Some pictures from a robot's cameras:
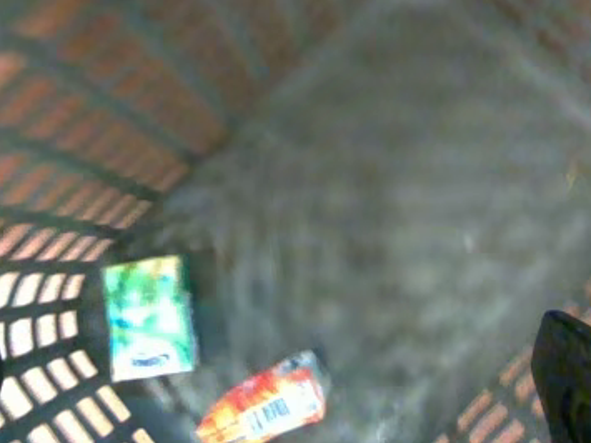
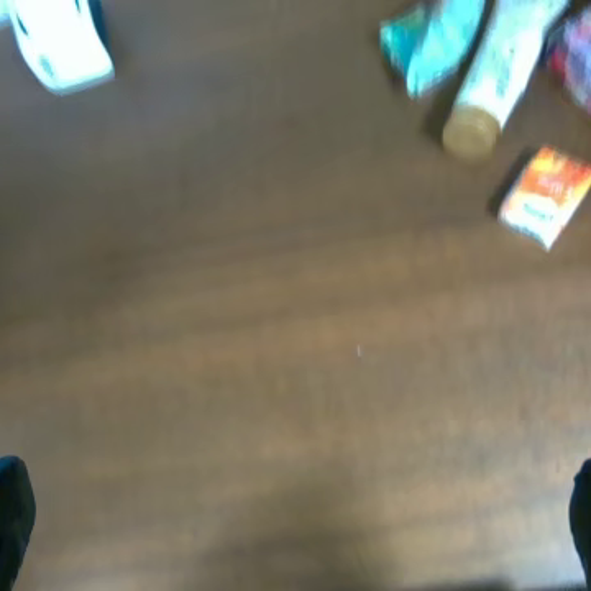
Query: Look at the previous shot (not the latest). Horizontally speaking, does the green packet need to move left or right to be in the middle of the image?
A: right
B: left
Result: A
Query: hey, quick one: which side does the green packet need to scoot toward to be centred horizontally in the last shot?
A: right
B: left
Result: B
